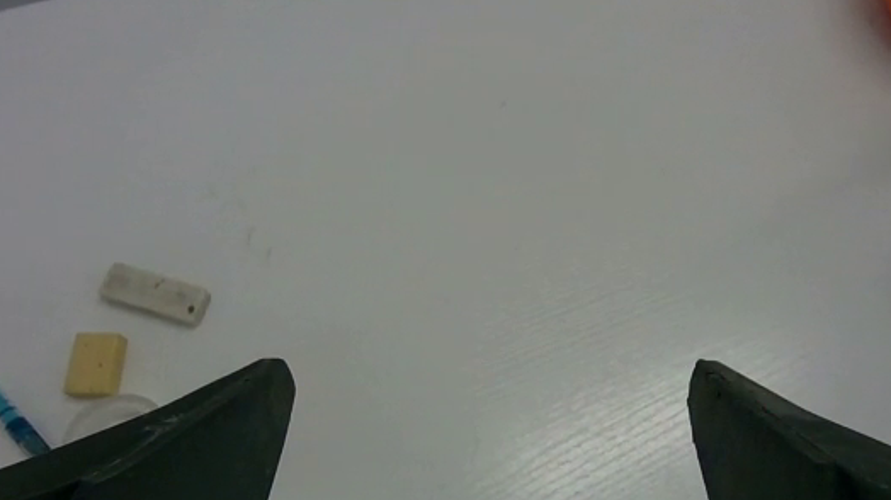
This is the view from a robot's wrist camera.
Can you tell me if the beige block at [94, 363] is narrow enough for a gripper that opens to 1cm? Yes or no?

No

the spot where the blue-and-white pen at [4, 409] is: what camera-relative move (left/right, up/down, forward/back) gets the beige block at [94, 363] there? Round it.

Left by 4cm / down by 2cm / back by 1cm

